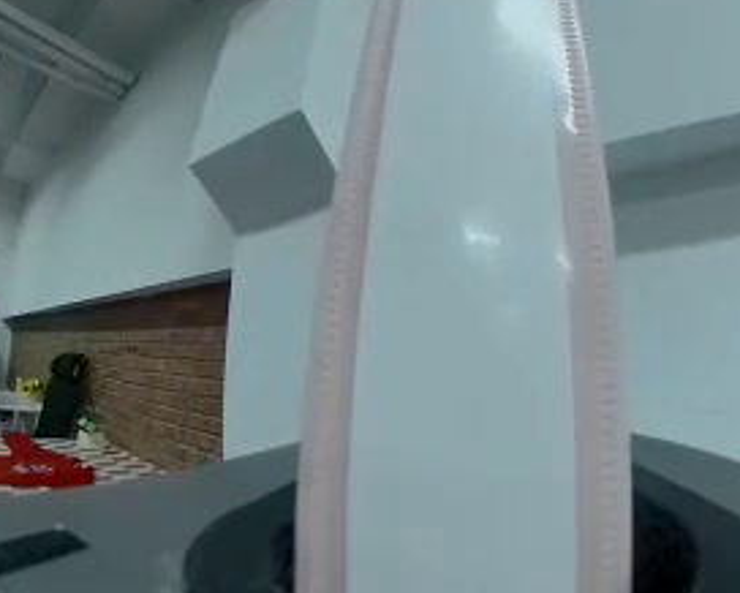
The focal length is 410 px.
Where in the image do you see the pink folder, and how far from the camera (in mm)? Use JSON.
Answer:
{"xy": [450, 341], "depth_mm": 60}

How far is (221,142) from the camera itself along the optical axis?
91.3 centimetres

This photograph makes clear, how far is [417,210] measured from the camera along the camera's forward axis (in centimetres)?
6.4

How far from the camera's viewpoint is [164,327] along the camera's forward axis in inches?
68.35

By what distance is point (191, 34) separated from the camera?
201.8cm

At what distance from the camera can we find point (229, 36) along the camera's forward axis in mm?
1063

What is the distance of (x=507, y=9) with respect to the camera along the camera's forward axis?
0.07m

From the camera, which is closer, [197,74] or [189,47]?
[197,74]

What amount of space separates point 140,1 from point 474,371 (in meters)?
3.09

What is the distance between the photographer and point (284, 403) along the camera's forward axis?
0.88 m

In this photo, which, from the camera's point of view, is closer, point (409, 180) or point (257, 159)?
point (409, 180)

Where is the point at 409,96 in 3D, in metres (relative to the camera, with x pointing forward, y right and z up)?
(0.068, 0.006, 0.036)

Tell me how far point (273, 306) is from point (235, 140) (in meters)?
0.37

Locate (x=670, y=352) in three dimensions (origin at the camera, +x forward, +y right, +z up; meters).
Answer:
(0.568, 0.485, -0.112)

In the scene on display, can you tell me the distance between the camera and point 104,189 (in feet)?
7.48

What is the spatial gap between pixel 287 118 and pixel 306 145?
65 millimetres

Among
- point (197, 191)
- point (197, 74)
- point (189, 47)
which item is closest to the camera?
point (197, 191)

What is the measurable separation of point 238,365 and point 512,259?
3.331 feet
